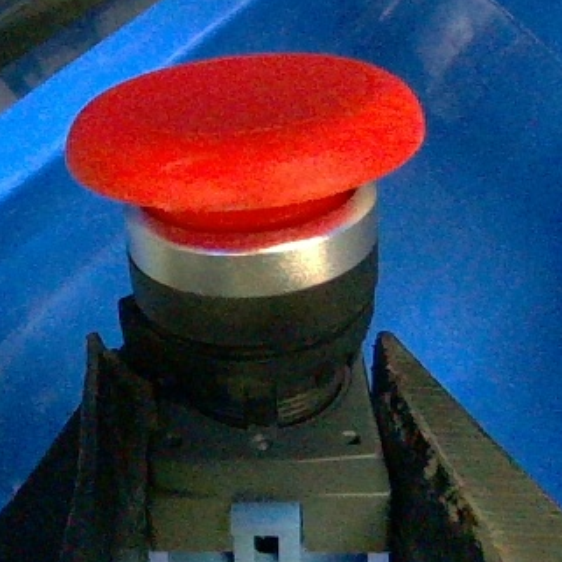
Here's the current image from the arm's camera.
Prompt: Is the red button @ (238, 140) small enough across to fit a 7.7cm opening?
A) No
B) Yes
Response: B) Yes

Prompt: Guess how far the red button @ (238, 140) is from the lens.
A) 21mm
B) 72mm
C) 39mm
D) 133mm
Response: B) 72mm

